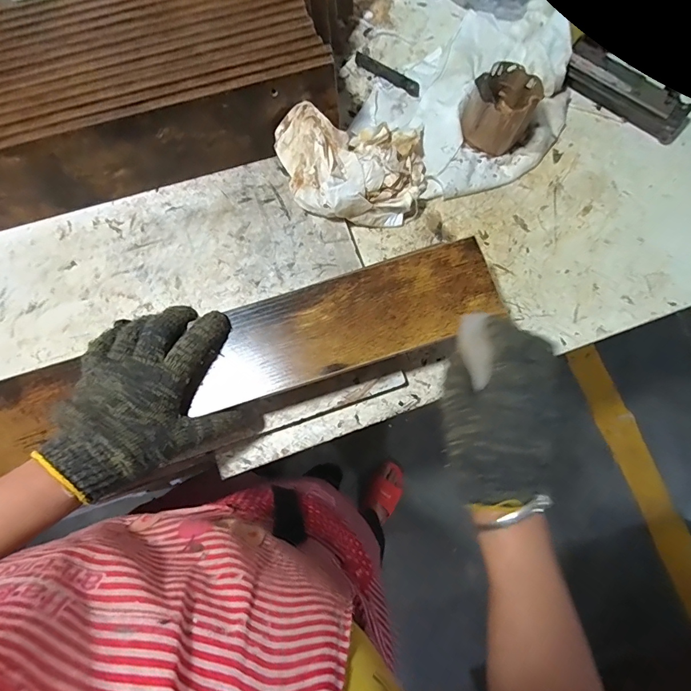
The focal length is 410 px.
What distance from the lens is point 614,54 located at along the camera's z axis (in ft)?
1.706

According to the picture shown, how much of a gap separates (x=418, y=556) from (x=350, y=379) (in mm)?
997

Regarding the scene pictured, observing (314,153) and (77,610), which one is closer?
(77,610)

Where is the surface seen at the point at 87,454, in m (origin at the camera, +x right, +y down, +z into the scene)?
(-0.189, 0.080, 0.300)

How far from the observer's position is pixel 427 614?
1123mm

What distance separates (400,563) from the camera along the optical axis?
1207 millimetres

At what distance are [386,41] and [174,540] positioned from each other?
2.006 ft

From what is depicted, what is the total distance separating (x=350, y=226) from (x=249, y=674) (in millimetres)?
404

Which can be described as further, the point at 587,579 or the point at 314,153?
the point at 587,579

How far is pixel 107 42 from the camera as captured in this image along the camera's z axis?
41.2 centimetres

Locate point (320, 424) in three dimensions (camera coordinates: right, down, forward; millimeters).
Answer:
(-26, 82, 423)

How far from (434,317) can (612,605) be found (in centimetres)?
128.0

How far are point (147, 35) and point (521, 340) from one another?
1.539 ft

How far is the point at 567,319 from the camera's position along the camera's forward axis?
449mm

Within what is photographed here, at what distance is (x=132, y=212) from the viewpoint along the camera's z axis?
467mm

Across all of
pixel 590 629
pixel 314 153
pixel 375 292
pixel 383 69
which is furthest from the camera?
pixel 590 629

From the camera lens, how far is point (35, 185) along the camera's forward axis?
43.1 cm

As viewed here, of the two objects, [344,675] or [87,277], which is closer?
[344,675]

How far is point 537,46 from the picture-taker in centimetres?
47.4

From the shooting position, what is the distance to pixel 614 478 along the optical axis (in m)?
1.179

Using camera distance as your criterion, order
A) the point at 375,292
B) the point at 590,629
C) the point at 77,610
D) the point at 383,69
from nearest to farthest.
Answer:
the point at 77,610 → the point at 375,292 → the point at 383,69 → the point at 590,629

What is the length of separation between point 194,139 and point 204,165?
0.115 ft

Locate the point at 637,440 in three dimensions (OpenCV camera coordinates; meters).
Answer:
(0.889, 0.290, 1.245)
